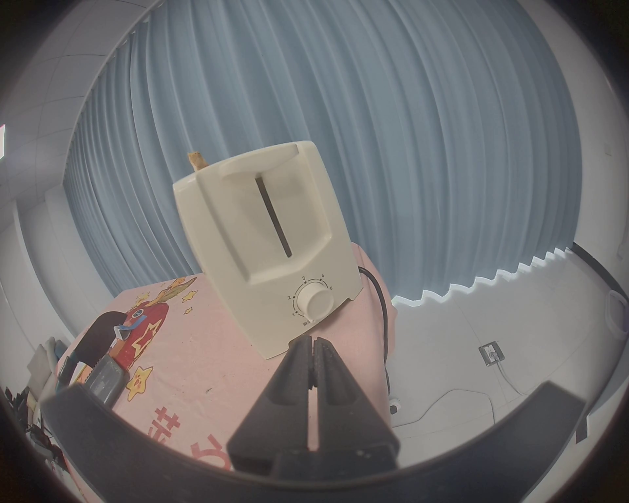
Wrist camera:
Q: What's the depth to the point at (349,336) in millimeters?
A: Somewhere near 139 mm.
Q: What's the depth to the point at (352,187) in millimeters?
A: Somewhere near 763 mm.
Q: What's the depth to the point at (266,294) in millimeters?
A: Somewhere near 120 mm.
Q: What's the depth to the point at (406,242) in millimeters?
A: Somewhere near 835 mm.
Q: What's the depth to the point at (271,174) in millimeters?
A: Somewhere near 112 mm.
